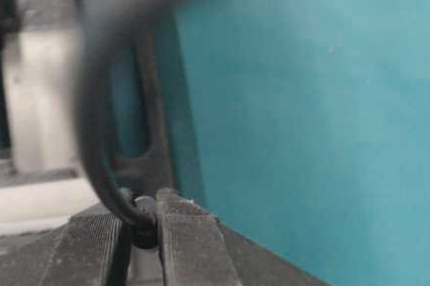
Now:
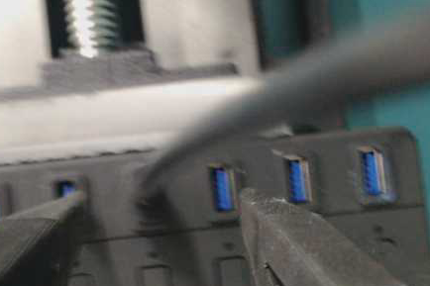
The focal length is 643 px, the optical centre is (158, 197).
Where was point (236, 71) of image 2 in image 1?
[76, 175]
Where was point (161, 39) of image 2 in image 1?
[23, 147]
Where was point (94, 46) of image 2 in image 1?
out of view
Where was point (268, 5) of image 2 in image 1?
[119, 116]
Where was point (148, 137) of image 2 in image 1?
[4, 226]
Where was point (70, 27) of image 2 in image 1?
out of view
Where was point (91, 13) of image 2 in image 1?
out of view
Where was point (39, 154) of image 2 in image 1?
out of view
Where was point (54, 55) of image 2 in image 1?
out of view
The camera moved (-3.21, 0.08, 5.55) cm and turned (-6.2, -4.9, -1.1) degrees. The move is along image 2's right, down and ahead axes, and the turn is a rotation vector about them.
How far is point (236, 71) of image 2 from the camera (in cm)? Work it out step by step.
Match in image 1: (76, 175)
Lens distortion: small
Without the rotation = (76, 175) rotated by (6.2, 4.9, 1.1) degrees = (132, 104)
Disparity in x = 132 - 236 = -104 px
Pixels from centre = 132 - 158 = -26 px
Depth = (focal length × move right - pixels from centre × move ahead) / disparity = (643 × (-3.21) - (-26) × 5.55) / (-104) = (-2064.03 - (-144.3)) / (-104) = -1919.73 / (-104) = 18.5 cm
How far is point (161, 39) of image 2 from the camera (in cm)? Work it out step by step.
Match in image 1: (23, 147)
Lens distortion: small
Without the rotation = (23, 147) rotated by (6.2, 4.9, 1.1) degrees = (80, 75)
Disparity in x = 80 - 161 = -81 px
Pixels from centre = 80 - 158 = -78 px
Depth = (focal length × move right - pixels from centre × move ahead) / disparity = (643 × (-3.21) - (-78) × 5.55) / (-81) = (-2064.03 - (-432.9)) / (-81) = -1631.13 / (-81) = 20.1 cm
